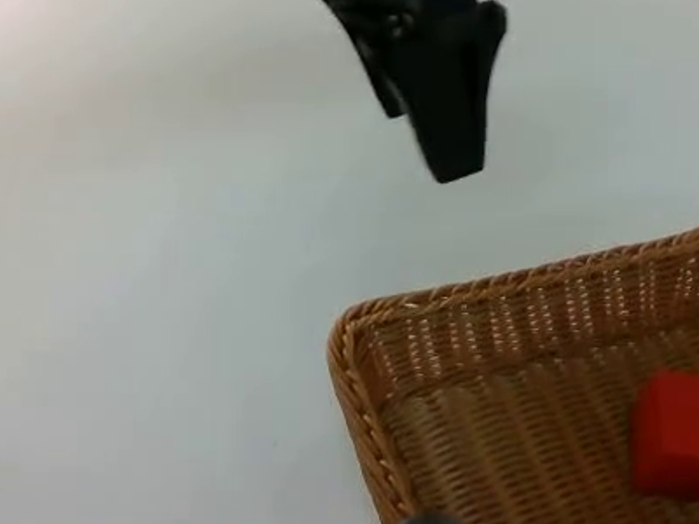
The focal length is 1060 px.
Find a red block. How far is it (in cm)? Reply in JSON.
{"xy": [694, 437], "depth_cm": 54.6}
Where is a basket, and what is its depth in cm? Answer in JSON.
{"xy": [488, 390], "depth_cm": 61.7}
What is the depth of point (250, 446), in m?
0.588
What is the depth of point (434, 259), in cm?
69.0
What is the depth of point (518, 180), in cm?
74.3
